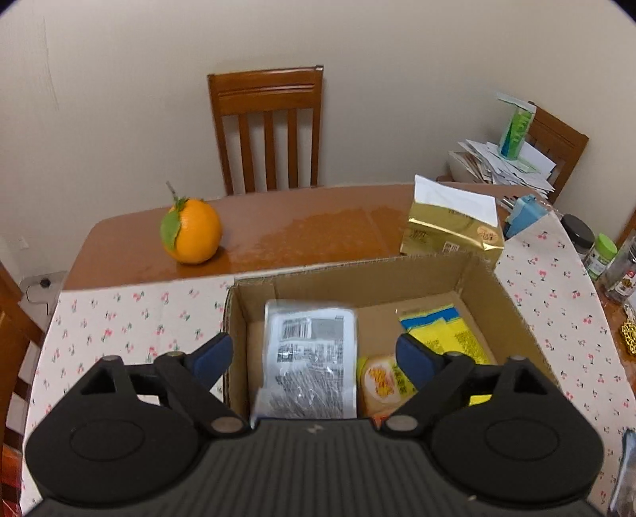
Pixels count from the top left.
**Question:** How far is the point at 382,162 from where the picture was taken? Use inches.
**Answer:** 47.3 inches

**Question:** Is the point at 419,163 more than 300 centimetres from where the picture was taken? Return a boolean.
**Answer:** False

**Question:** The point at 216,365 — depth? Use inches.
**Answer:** 4.7 inches

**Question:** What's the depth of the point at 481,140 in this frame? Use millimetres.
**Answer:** 1158 millimetres

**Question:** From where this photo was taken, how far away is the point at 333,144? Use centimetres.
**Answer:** 111.1 centimetres

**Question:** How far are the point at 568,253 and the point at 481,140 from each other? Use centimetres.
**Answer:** 109.4 centimetres

